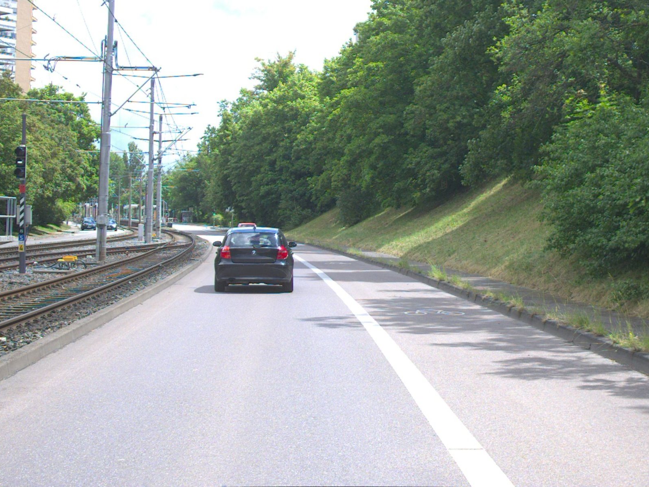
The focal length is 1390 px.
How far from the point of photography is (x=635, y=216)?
23.9 metres

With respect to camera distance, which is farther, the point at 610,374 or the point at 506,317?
the point at 506,317

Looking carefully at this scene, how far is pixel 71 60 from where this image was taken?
52.2m

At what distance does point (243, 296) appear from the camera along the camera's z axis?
1110 inches

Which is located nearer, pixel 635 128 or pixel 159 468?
pixel 159 468

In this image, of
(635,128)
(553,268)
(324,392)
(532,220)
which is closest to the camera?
(324,392)

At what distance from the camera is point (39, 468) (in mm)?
8669

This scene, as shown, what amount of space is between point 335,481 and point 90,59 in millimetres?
45655

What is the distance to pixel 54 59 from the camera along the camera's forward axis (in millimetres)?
52258

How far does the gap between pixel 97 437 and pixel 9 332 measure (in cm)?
894

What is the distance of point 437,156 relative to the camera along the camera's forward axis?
73254 mm

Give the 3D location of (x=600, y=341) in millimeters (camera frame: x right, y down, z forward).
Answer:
(3332, 1171, 16740)

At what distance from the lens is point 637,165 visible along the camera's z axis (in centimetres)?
2403

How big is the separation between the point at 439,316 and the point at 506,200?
1487 inches

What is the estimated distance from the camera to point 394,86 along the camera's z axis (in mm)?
79729

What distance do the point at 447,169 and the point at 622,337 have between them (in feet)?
181

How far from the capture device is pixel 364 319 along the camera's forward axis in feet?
71.6

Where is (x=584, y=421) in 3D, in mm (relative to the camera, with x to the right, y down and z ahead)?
(2034, 1380, 10865)

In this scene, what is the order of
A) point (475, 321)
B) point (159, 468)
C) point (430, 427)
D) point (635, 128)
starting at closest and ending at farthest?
point (159, 468), point (430, 427), point (475, 321), point (635, 128)

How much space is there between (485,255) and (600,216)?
53.1 ft

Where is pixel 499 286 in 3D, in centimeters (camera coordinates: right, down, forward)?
(376, 91, 2987)

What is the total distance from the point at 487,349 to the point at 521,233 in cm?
2400

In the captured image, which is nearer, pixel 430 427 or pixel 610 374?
pixel 430 427
